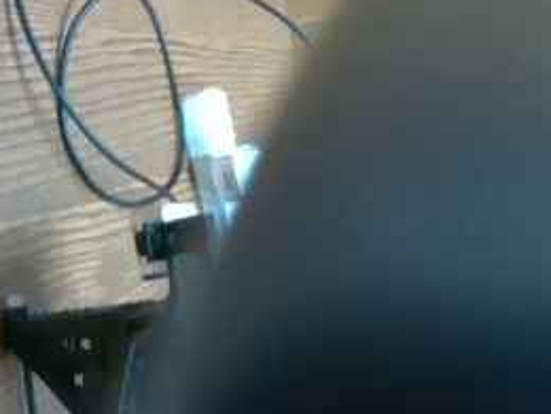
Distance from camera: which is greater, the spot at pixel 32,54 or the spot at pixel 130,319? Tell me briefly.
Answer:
Probably the spot at pixel 32,54.
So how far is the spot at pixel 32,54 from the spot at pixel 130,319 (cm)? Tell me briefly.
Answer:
I get 21 cm.
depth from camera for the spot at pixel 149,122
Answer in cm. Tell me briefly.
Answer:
It's 63 cm away.
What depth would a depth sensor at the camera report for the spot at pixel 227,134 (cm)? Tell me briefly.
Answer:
70 cm, roughly.
